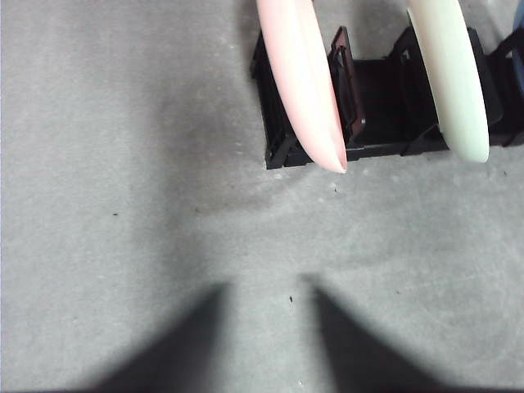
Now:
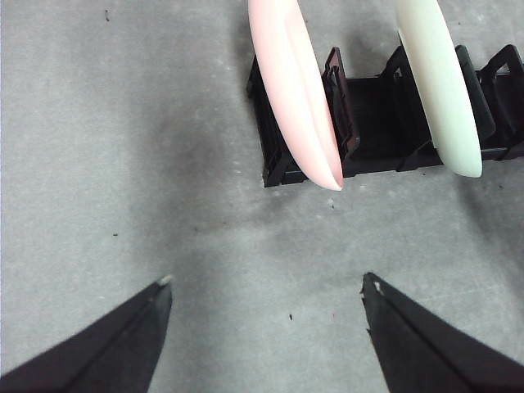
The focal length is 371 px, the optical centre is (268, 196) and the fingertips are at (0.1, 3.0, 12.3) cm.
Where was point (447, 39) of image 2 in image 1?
[460, 21]
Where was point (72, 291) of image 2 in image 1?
[71, 269]
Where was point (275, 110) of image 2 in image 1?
[280, 92]
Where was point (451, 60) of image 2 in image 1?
[463, 43]
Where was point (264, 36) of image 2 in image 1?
[271, 16]
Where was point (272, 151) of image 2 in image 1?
[275, 132]
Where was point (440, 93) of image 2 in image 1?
[449, 76]
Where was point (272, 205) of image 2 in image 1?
[274, 188]
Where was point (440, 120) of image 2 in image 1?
[449, 105]
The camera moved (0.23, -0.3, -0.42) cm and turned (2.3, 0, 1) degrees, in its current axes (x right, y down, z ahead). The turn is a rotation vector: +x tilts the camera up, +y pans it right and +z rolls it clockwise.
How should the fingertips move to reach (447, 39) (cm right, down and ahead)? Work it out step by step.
In image 1: (460, 21)
Lens distortion: small
Corrected for the turn = (460, 21) rotated by (-2.3, 0, -1) degrees = (454, 36)
Parallax in x = 454 − 447 = 7 px, too small to triangulate
Depth ≈ 27.8 cm
Right of the camera = (x − centre x) × depth / focal length = (447 − 268) × 27.8 / 371 = 13.4 cm
Down from the camera = (y − centre y) × depth / focal length = (39 − 196) × 27.8 / 371 = -11.8 cm
From the fingertips = (right, down, depth) − fingertips = (13.4, -11.8, 27.8) − (0.1, 3.0, 12.3) = (13.3, -14.8, 15.5) cm
Between the fingers? no
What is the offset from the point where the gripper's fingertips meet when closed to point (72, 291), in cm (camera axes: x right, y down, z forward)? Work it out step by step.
In image 1: (71, 269)
Lens distortion: small
Corrected for the turn = (71, 269) rotated by (-2.3, 0, -1) degrees = (71, 288)
Parallax in y = 288 − 291 = -3 px, too small to triangulate
Depth ≈ 32.4 cm
Right of the camera ≈ -17.0 cm
Down from the camera ≈ 8.2 cm
From the fingertips = (right, down, depth) − fingertips = (-17.0, 8.2, 32.4) − (0.1, 3.0, 12.3) = (-17.1, 5.2, 20.1) cm
Between the fingers? no
